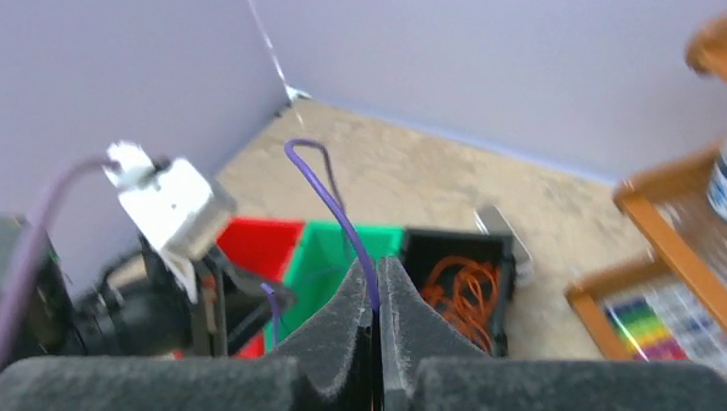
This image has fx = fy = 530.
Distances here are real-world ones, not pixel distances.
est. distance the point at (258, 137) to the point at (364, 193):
25.5 centimeters.
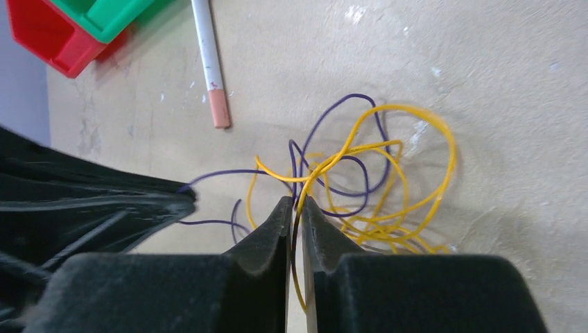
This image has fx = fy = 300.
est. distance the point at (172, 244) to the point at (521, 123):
32.5 centimeters.
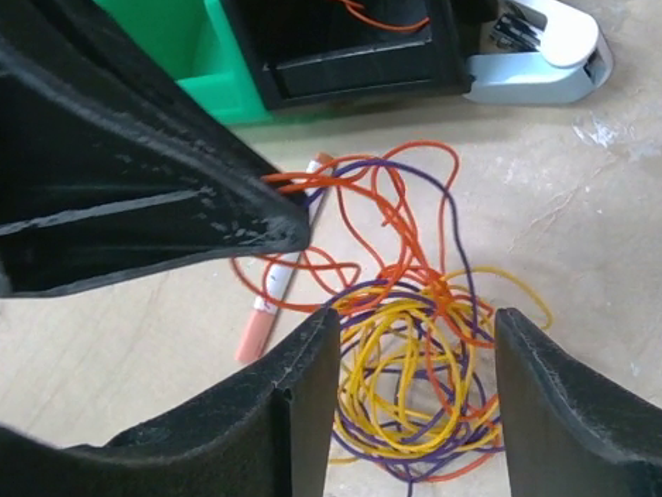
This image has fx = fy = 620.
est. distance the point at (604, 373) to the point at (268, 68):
22.2 centimeters.
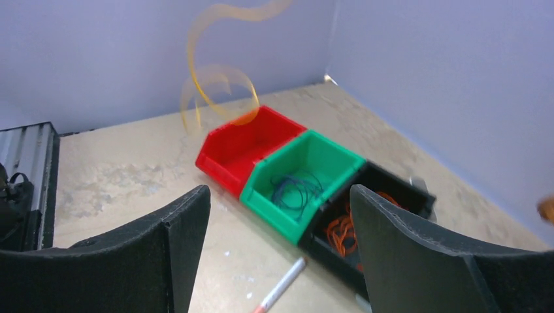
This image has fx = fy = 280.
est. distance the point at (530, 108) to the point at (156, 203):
62.7 centimeters.
